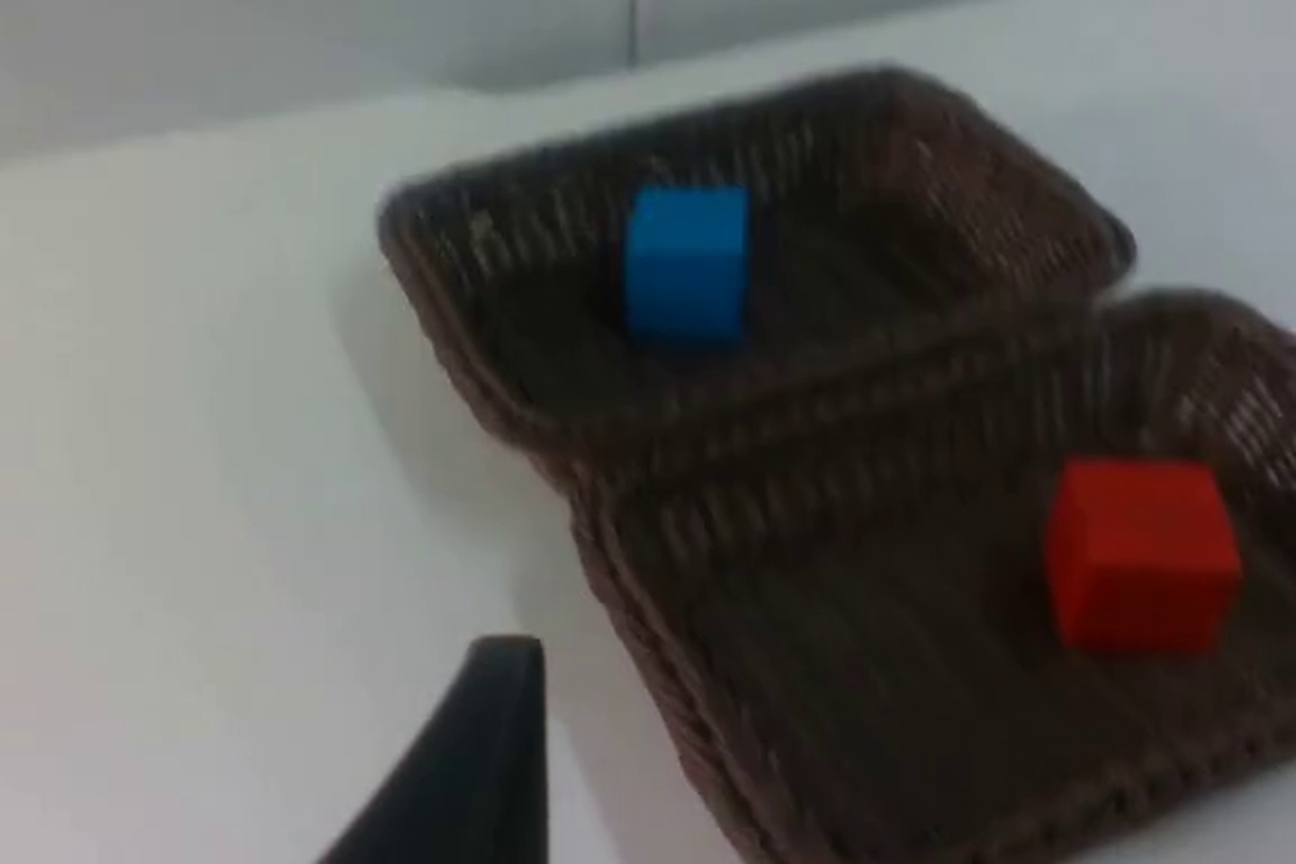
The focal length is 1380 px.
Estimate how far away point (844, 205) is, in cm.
69.3
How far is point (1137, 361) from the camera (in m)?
0.56
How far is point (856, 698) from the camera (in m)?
0.48
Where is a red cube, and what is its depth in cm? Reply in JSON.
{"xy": [1144, 561], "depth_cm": 46.3}
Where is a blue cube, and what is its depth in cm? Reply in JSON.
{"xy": [689, 232], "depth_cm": 58.9}
